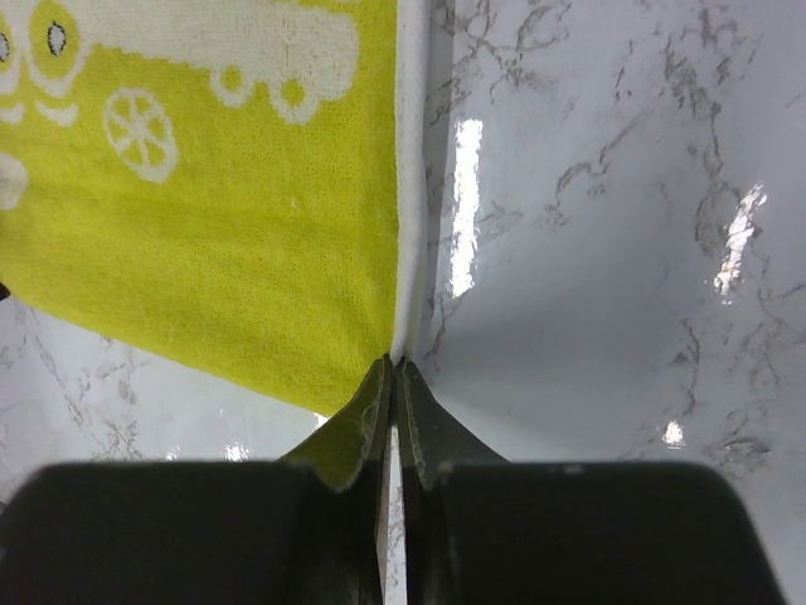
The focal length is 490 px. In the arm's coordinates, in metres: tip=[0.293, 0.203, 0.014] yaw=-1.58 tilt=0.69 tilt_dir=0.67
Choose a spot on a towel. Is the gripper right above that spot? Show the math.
Towel: at (210, 163)
Where the gripper would land: (394, 372)
Error right in the image: about -0.060 m
Error up in the image: about 0.060 m
Image right, in the arm's axes = (cos(yaw), sin(yaw)) = (cos(-1.58), sin(-1.58)) = (-0.009, -1.000)
Image up, in the arm's axes = (-sin(yaw), cos(yaw)) = (1.000, -0.009)
Move = error right * image right + error up * image up = -0.060 * (-0.009, -1.000) + 0.060 * (1.000, -0.009) = (0.061, 0.059) m
Target = tip + move = (0.293, 0.203) + (0.061, 0.059) = (0.354, 0.262) m
Length of the move = sqrt(0.061^2 + 0.059^2) = 0.085 m
Lined up (within 0.02 m)? 0.085 >= 0.02, so no
